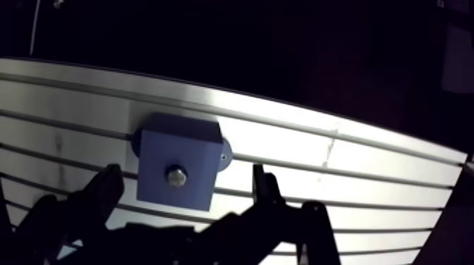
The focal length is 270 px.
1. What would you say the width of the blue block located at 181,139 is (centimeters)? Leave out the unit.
7.4
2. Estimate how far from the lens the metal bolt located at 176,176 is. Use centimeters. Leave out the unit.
24.0
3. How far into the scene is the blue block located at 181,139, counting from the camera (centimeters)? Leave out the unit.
23.7
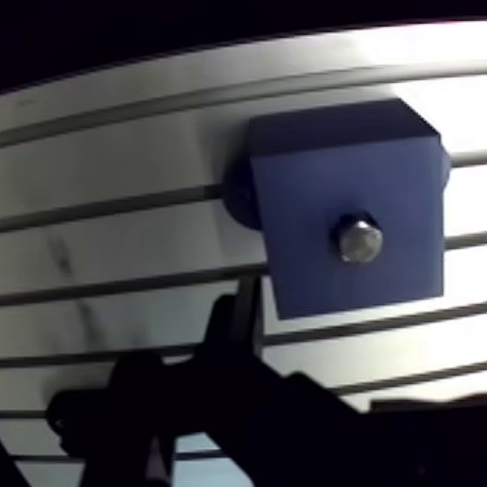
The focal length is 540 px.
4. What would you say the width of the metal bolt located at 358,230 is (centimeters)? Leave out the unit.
1.8
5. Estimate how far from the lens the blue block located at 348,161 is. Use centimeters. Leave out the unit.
20.4
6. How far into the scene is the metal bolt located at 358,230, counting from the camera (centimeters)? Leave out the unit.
20.9
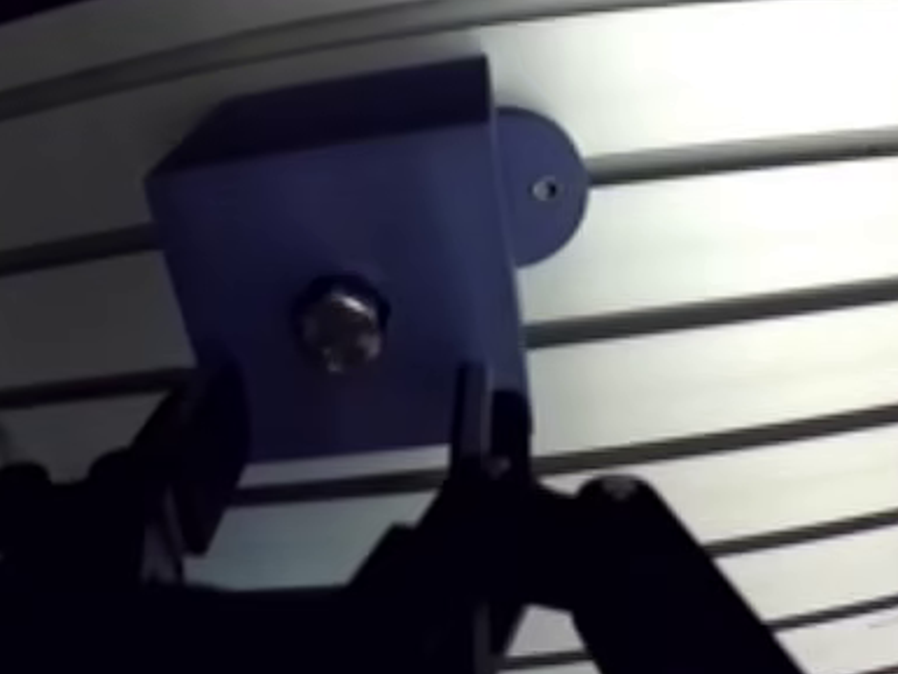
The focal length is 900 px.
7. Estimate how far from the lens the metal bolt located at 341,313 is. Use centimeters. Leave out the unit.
18.2
